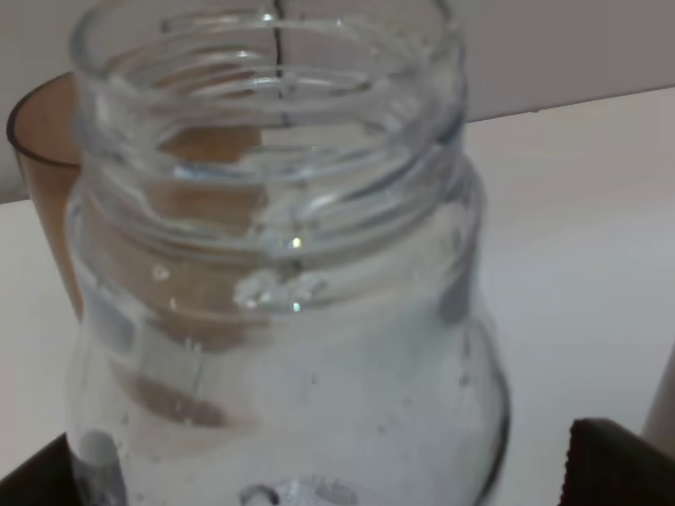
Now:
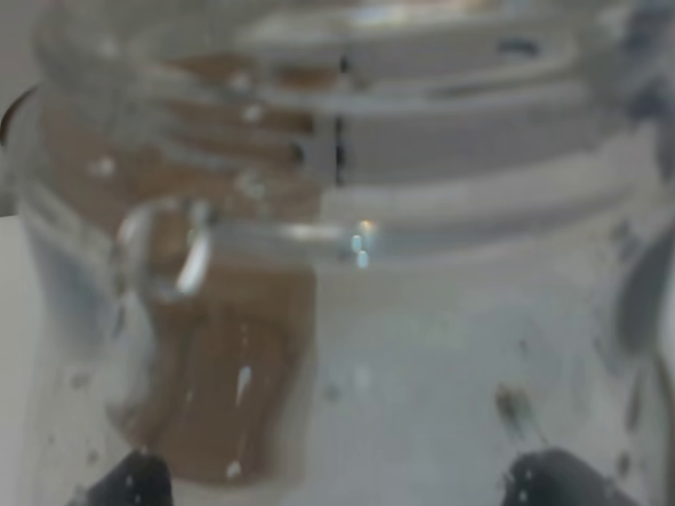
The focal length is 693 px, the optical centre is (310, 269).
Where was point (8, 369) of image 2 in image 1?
[2, 335]
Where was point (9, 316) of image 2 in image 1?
out of view
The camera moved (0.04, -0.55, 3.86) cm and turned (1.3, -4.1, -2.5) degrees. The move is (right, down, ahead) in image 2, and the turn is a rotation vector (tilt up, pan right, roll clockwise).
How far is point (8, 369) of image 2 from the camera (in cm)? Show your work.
Same point in image 1: (2, 335)
Lens distortion: small
Corrected for the turn = (2, 335) rotated by (-1.3, 4.1, 2.5) degrees = (56, 337)
Shift in x = 56 - 8 = 48 px
Pixels from centre = 56 - 310 = -254 px
Depth = (focal length * move right - pixels from centre * move ahead) / shift = (693 * 0.04 - (-254) * 3.86) / 48 = (27.72 - (-980.44)) / 48 = 1008.16 / 48 = 21.0 cm
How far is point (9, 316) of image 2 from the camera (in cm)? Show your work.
Same point in image 1: out of view, so can't triangulate
Depth ≈ 23.0 cm
